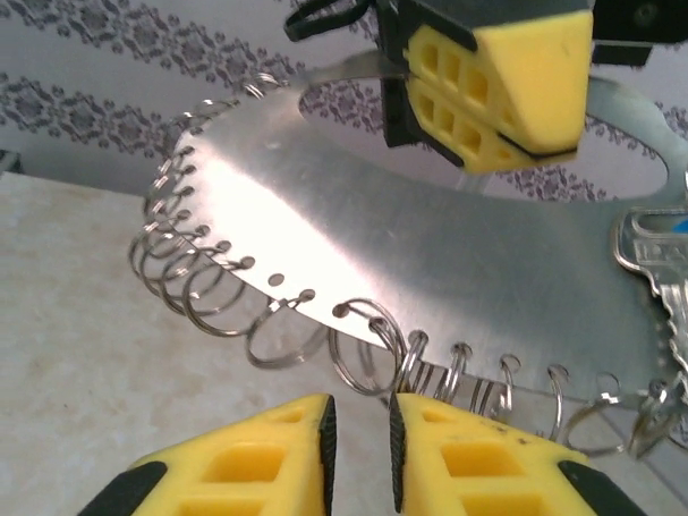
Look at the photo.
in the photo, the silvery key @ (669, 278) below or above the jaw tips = Above
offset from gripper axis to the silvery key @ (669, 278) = Right by 7 centimetres and up by 2 centimetres
